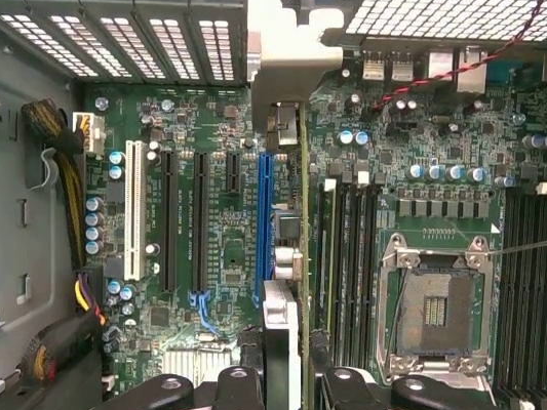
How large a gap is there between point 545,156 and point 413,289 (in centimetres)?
12.5

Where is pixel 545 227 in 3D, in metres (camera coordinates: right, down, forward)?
(0.181, 0.015, 0.273)

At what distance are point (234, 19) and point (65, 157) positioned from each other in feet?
0.42

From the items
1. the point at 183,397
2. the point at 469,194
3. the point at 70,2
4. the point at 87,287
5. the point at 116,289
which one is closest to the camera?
the point at 183,397

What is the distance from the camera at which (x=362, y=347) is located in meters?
0.27

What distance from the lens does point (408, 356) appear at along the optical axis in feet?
0.88

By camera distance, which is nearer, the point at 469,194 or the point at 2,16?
the point at 2,16

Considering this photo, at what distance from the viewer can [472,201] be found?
27.0cm

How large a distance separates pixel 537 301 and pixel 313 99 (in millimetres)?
202

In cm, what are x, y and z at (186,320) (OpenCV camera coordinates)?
(-5.7, 7.5, 25.8)

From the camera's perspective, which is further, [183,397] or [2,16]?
[2,16]

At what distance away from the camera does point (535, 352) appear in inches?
10.77

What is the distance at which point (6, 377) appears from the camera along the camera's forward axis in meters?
0.18

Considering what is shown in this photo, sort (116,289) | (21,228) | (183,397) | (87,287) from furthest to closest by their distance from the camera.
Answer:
(116,289), (87,287), (21,228), (183,397)

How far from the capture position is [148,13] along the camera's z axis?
15.8cm

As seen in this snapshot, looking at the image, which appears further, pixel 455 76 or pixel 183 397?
pixel 455 76

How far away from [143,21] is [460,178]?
0.21 m

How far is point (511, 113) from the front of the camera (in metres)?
0.27

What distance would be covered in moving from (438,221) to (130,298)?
0.21 meters

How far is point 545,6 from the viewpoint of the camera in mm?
195

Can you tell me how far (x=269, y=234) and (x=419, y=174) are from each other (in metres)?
0.10

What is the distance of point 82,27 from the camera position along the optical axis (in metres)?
0.17

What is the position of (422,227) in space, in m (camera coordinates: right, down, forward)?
(0.098, 0.015, 0.269)
